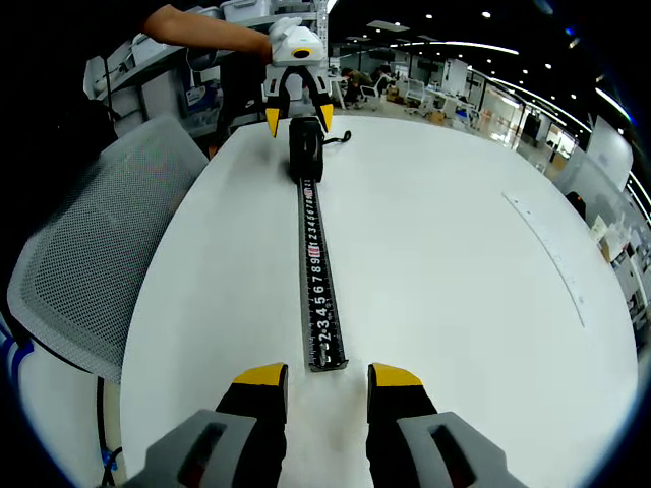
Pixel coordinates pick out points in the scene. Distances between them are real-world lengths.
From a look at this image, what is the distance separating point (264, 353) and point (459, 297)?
17.5cm

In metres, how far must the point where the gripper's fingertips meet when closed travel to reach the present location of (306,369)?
0.027

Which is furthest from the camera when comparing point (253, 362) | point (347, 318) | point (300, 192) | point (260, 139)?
point (260, 139)

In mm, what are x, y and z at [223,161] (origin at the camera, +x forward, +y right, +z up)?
(358, -207, 196)

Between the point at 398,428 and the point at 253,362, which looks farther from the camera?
the point at 253,362

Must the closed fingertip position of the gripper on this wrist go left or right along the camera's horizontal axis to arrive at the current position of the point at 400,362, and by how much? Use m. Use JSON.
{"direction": "right", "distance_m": 0.049}

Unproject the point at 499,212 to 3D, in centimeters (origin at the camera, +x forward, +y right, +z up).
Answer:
(26.3, 28.0, 7.7)

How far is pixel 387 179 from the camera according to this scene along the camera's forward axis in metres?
0.293

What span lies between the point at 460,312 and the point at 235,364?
0.191 metres

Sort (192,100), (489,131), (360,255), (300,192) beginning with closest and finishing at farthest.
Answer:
1. (360,255)
2. (300,192)
3. (192,100)
4. (489,131)

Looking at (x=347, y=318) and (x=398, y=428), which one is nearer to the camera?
(x=398, y=428)

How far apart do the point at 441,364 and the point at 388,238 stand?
13.4 centimetres

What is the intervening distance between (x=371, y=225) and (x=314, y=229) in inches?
2.48

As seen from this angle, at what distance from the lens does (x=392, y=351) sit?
0.477 ft

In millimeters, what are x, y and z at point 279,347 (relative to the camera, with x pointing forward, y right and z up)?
(147, -36, -64)

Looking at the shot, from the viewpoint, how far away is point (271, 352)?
14.4cm

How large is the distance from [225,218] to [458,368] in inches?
11.32

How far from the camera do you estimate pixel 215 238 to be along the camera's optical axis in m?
0.218

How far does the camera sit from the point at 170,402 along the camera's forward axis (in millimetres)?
107

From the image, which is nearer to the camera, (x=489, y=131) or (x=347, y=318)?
(x=347, y=318)

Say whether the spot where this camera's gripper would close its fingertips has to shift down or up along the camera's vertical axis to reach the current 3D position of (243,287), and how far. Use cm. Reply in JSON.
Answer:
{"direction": "up", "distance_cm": 3.8}

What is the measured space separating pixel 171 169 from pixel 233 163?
0.394 feet

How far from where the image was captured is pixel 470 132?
9.549ft

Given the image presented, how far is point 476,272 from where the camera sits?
0.621 ft

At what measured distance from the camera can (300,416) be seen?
11.6 cm

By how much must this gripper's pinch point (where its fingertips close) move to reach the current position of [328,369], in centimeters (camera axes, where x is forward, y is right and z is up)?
(0.7, -0.4, -1.2)

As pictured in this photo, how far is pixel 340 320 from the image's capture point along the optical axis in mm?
161
